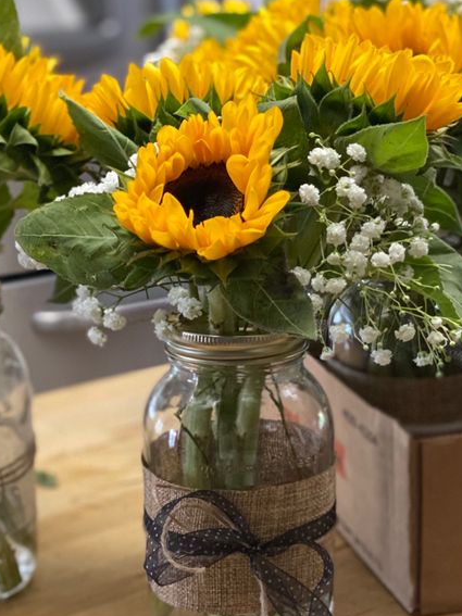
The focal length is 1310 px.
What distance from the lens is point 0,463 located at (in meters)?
0.93

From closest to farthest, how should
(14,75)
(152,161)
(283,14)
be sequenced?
(152,161)
(14,75)
(283,14)

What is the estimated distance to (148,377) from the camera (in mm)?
1354

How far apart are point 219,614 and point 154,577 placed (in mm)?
51

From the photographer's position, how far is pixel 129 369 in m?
1.45

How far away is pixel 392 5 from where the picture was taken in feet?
2.96

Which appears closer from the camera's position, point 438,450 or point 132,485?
point 438,450

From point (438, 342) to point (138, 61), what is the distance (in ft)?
8.58

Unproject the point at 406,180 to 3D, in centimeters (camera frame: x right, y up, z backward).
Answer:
(10, 8, -78)

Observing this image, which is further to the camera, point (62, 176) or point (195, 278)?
point (62, 176)

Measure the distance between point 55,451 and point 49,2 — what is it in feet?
7.11

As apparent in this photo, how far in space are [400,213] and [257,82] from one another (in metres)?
0.13

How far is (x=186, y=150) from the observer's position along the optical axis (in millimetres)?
717

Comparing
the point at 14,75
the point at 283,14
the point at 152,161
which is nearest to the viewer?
the point at 152,161

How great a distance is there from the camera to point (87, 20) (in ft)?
10.5

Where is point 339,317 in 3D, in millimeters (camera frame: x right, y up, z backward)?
(73, -7, -881)

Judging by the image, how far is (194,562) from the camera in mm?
810

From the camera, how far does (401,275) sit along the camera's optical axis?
76cm

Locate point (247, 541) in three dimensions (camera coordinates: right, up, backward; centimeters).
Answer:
(1, -14, -80)

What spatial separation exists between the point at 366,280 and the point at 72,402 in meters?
0.57

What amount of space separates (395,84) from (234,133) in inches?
4.1

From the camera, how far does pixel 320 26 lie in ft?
3.11

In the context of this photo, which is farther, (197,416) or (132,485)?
(132,485)
